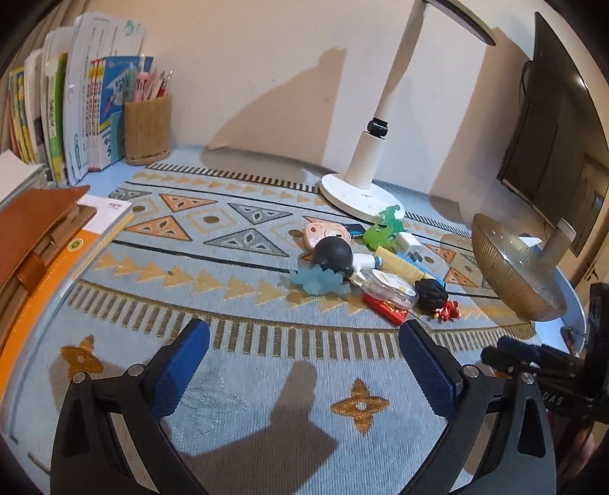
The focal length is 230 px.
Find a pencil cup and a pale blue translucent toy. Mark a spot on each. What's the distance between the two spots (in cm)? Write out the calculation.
Pencil cup: at (149, 117), depth ≈ 28.4 cm
Pale blue translucent toy: at (316, 281), depth ≈ 18.9 cm
Gap in the image plane ≈ 37.2 cm
Depth gap = 28.4 − 18.9 = 9.5 cm
Distance = √(gap in the image plane² + depth gap²) = √(37.2² + 9.5²) = 38.4 cm
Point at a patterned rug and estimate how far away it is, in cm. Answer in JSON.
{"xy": [303, 396], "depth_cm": 13.2}
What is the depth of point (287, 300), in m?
0.193
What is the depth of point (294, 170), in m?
0.428
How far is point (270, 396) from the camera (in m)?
0.127
